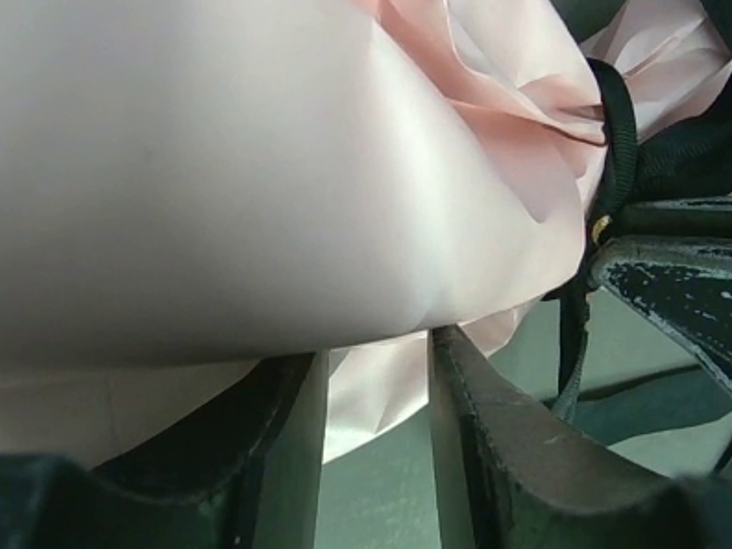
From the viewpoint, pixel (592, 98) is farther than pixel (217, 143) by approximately 6.4 cm.
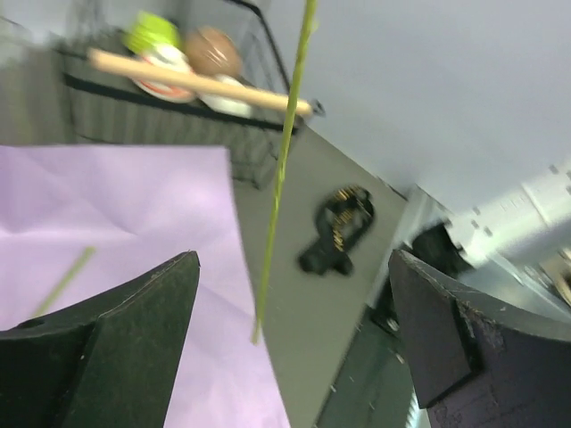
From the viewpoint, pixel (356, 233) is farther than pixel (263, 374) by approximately 21.7 cm.
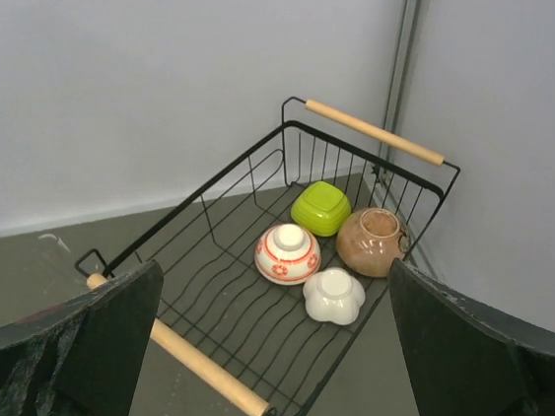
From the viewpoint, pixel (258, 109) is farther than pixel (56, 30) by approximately 15.9 cm.
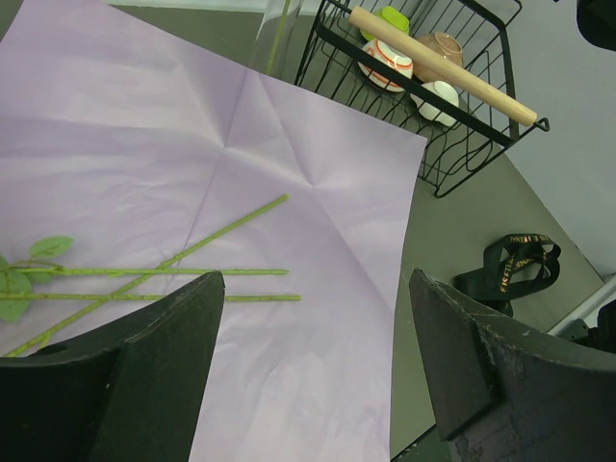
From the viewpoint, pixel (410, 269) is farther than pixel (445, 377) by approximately 41.3 cm.
